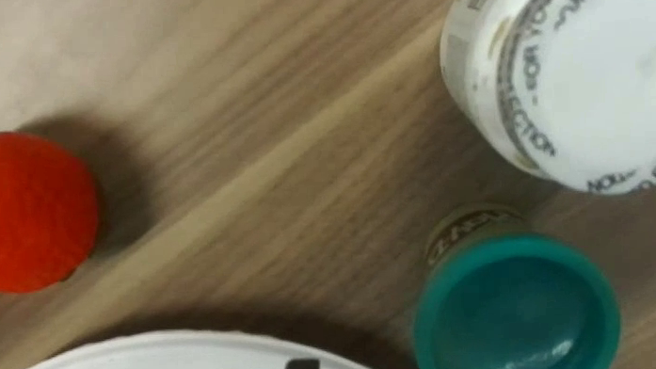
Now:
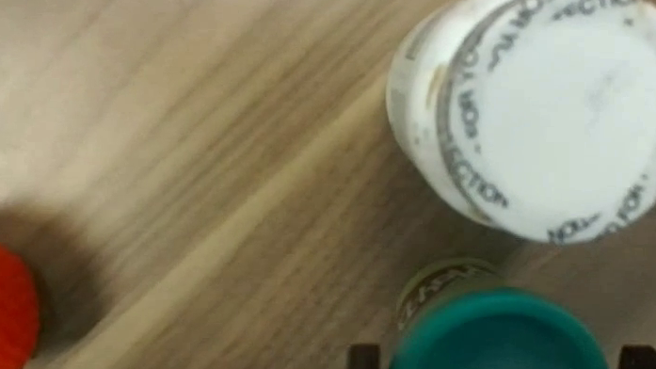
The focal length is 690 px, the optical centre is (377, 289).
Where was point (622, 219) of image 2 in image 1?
[655, 178]
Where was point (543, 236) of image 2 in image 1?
[582, 186]
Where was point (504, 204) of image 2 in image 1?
[551, 154]
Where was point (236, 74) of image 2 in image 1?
[300, 6]
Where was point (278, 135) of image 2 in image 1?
[333, 69]
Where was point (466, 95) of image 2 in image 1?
[531, 50]
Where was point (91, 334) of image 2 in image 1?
[140, 241]
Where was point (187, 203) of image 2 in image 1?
[241, 126]
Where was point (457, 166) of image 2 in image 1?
[515, 114]
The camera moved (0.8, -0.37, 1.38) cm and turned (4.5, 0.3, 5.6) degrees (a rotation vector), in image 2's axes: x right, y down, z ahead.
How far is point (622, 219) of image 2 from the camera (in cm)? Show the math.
Same point in image 1: (655, 178)
Lens distortion: small
Without the rotation = (655, 178) rotated by (-4.5, -0.3, -5.6) degrees = (638, 207)
Disparity in x = 638 - 622 = 16 px
Pixels from centre = 638 - 377 = 261 px
Depth = (focal length * move right - pixels from centre * move ahead) / disparity = (690 * 0.8 - 261 * 1.38) / 16 = (552 - 360.18) / 16 = 191.82 / 16 = 12.0 cm
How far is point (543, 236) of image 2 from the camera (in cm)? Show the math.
Same point in image 1: (582, 186)
Lens distortion: small
Without the rotation = (582, 186) rotated by (-4.5, -0.3, -5.6) degrees = (568, 222)
Disparity in x = 568 - 543 = 25 px
Pixels from centre = 568 - 377 = 191 px
Depth = (focal length * move right - pixels from centre * move ahead) / disparity = (690 * 0.8 - 191 * 1.38) / 25 = (552 - 263.58) / 25 = 288.42 / 25 = 11.5 cm
